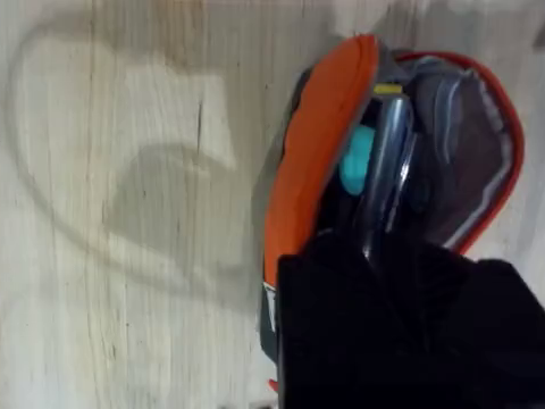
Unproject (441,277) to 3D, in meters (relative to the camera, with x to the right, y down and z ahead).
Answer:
(0.062, 0.027, 0.153)

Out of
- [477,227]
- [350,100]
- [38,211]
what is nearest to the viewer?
[350,100]

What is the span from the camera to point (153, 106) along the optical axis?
10.16 inches

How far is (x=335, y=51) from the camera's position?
0.682ft

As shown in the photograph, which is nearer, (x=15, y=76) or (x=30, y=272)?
(x=15, y=76)

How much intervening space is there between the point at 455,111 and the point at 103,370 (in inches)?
11.40

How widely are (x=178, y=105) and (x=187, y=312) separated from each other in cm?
14.5

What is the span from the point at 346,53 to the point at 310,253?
10.0 cm

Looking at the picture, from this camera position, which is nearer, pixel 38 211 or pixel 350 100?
pixel 350 100

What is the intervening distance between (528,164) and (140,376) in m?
0.321

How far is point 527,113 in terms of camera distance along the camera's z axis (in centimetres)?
28.7

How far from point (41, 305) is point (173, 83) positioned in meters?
0.175

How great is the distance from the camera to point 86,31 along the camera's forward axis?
0.244m

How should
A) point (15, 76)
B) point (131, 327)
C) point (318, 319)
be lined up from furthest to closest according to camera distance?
point (131, 327), point (15, 76), point (318, 319)

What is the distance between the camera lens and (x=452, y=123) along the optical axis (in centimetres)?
22.4

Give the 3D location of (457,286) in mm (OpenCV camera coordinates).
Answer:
(66, 30, 149)

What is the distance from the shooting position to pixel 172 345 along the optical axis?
0.987 ft

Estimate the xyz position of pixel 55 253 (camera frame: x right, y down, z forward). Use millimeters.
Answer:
(-145, 33, 274)

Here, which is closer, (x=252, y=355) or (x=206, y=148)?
(x=206, y=148)

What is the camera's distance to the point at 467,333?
0.127m

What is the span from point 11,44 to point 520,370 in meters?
0.288

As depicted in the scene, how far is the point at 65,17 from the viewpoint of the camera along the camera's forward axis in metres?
0.241

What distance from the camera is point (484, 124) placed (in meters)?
0.207
